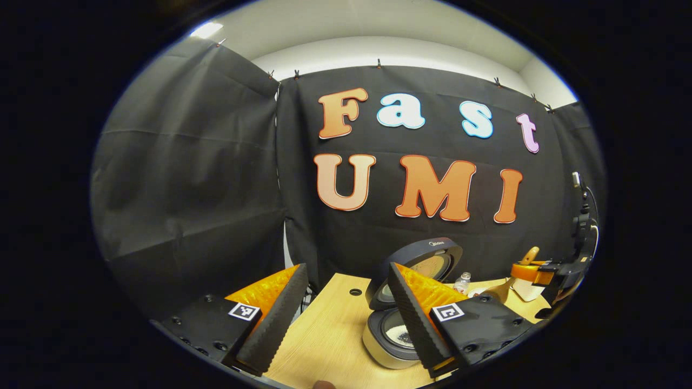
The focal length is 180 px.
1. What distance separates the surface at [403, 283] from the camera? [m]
roughly 0.106 m
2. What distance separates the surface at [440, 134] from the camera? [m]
roughly 0.670 m
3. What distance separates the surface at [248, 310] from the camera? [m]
roughly 0.060 m
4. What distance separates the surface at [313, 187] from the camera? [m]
roughly 0.944 m
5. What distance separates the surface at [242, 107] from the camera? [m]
roughly 0.640 m
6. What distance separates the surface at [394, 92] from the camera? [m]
roughly 0.709 m
